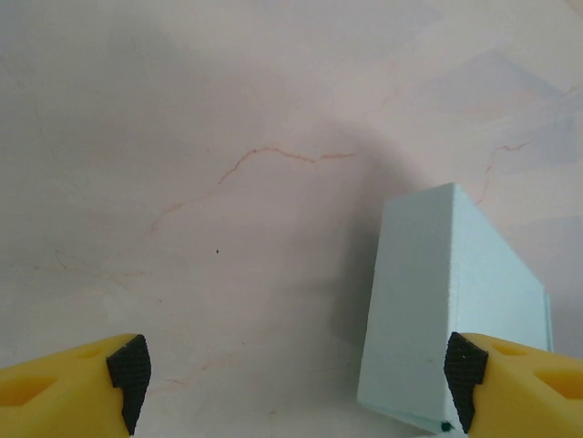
Distance from the claw tips to the thin brownish crack near (505, 148) is estimated at 31 cm.
